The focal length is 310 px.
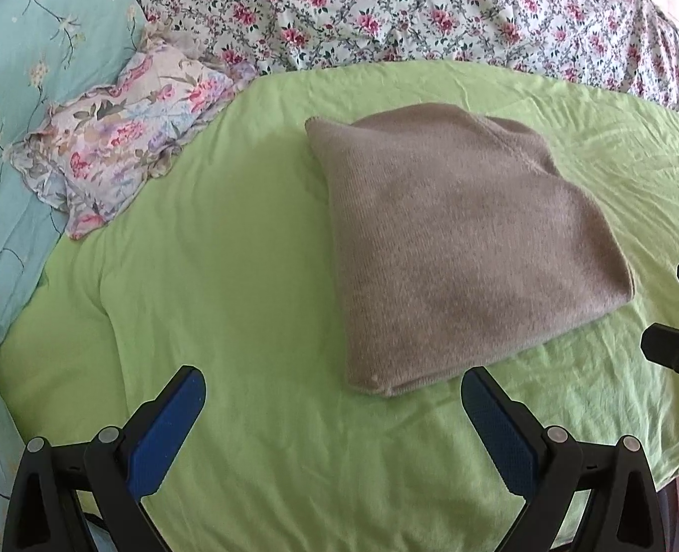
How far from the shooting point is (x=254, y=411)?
0.188 meters

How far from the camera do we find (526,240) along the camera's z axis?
0.611 feet

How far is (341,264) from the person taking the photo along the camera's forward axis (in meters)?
0.197

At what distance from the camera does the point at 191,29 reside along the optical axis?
0.425 meters

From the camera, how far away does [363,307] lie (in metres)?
0.175

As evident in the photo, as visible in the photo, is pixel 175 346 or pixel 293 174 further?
pixel 293 174

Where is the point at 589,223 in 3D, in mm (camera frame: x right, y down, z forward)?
(202, -43, 187)

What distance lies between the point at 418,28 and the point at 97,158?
598mm

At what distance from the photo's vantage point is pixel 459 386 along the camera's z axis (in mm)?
183

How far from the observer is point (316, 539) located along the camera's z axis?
0.454 ft

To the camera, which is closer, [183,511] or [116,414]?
[183,511]

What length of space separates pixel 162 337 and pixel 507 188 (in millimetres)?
304

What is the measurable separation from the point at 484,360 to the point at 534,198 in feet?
0.429

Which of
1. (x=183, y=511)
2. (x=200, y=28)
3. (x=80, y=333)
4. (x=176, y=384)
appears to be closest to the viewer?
(x=176, y=384)

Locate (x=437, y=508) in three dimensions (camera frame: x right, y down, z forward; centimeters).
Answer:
(5.9, 13.7, 13.8)

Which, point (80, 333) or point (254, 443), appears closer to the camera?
point (254, 443)

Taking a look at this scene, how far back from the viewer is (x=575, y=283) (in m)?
0.172

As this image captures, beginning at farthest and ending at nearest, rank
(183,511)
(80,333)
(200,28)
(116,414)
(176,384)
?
(200,28), (80,333), (116,414), (183,511), (176,384)

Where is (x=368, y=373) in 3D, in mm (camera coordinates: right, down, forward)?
(16, 52, 159)

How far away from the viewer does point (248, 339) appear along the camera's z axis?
22.3 cm

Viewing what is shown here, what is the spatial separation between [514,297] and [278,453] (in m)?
0.176

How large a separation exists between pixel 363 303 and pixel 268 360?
0.279ft

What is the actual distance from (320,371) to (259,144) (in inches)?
12.81
